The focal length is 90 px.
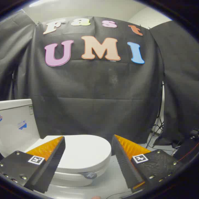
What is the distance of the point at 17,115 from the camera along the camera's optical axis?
321 mm

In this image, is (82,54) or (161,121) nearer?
(82,54)

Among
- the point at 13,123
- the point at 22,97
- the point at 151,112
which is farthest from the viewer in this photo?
the point at 151,112

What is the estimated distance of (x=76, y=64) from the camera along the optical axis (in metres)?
0.662

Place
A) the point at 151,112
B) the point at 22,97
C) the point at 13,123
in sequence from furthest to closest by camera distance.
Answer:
1. the point at 151,112
2. the point at 22,97
3. the point at 13,123

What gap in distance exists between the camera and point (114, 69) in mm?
698

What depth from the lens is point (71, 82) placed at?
66.4 cm

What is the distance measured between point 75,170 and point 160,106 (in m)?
0.920

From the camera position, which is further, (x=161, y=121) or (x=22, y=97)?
(x=161, y=121)

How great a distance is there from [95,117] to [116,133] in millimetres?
249

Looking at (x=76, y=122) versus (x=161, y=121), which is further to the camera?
(x=161, y=121)

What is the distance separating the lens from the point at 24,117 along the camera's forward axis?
375 mm

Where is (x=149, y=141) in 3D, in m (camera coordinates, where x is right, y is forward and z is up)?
(0.544, 0.747, -0.494)

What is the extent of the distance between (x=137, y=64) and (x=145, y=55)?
17.1cm

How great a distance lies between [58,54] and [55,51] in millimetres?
48

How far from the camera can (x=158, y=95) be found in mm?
744

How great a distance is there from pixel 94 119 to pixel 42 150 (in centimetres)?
62.5

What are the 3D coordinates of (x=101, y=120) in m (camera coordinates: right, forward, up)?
(0.018, 0.699, -0.186)

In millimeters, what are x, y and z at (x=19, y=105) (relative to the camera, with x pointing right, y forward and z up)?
(-425, 345, -33)

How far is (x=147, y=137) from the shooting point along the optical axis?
770 millimetres

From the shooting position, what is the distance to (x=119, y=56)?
2.294 ft

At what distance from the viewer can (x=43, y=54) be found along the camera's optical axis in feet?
2.044

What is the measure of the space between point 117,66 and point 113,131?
619 mm
